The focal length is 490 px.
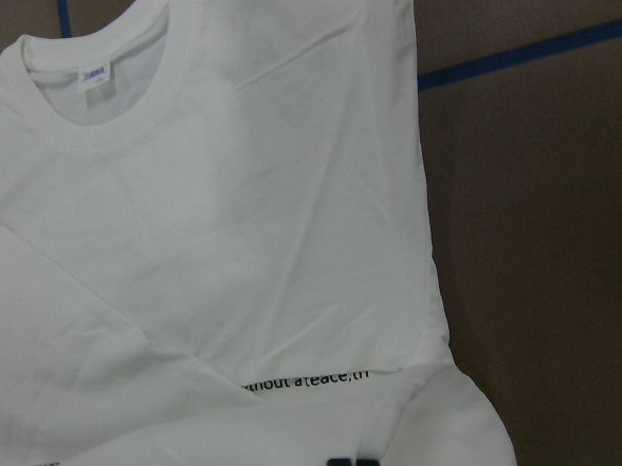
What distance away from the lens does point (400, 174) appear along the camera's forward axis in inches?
12.21

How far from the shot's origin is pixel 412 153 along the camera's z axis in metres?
0.306

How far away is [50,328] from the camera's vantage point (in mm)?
398

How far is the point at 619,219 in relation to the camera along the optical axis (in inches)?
10.75

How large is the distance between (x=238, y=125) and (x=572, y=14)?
8.68 inches

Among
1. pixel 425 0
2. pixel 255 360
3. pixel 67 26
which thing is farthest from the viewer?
pixel 67 26

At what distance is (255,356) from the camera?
1.115ft

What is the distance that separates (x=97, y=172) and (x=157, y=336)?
0.139 metres

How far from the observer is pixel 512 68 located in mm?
292

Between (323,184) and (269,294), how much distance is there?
8.4 centimetres

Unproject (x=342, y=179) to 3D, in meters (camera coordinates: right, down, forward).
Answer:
(0.021, -0.036, 0.323)

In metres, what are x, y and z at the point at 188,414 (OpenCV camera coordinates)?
(-0.089, 0.132, 0.358)

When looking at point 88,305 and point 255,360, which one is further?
point 88,305

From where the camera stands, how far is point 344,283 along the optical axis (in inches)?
12.62

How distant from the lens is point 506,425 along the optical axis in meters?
0.291

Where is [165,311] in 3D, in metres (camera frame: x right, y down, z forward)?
(-0.107, 0.058, 0.362)

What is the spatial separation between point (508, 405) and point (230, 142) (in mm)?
249

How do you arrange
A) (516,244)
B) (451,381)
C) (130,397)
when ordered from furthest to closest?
1. (130,397)
2. (516,244)
3. (451,381)

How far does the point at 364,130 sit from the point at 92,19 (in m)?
0.253

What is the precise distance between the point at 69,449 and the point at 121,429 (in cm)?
5.6

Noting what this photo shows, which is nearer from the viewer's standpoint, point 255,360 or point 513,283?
point 513,283

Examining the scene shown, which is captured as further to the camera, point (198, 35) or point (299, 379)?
point (198, 35)

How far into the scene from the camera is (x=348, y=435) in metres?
0.183
